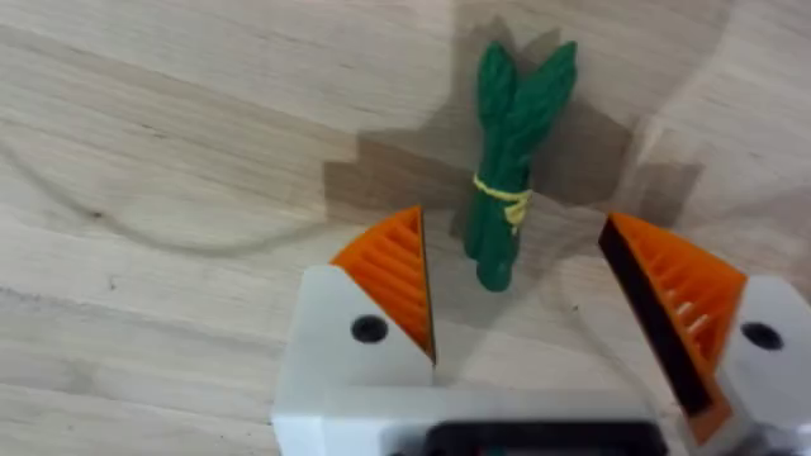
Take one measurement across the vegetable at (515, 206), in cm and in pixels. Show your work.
Real size ≈ 8.8 cm
Opposite edges: (509, 283), (526, 75)
Size in pixels = √((526 - 509)² + (283 - 75)²) = 209 px
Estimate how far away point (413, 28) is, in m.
0.16
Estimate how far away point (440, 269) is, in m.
0.23
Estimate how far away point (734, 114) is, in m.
0.18
